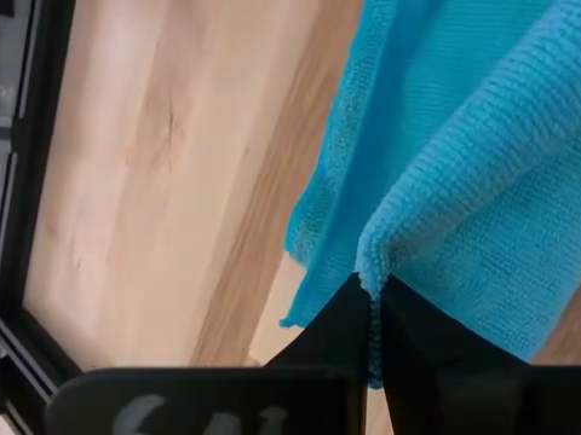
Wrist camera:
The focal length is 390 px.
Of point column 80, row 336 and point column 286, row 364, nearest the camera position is point column 286, row 364.
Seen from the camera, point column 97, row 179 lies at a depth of 280 millimetres.
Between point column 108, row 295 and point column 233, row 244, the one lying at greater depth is point column 108, row 295.
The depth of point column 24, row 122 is 303 millimetres.
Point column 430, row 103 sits 143 millimetres from the camera.
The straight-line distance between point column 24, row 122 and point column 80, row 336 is 161 millimetres.
